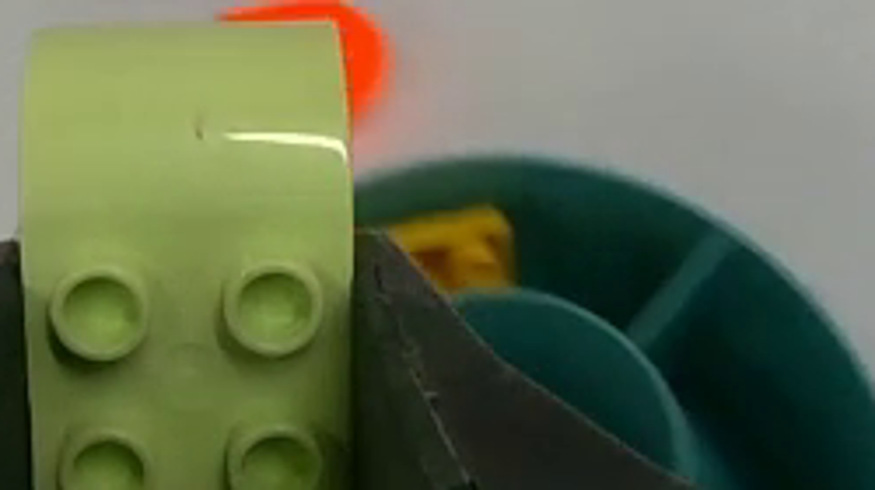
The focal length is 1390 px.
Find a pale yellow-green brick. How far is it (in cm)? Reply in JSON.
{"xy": [190, 267], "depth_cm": 13.1}
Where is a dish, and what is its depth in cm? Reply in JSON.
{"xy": [834, 365], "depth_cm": 26.4}
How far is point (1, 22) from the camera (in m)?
0.464
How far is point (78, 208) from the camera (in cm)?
13.1
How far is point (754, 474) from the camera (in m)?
0.298
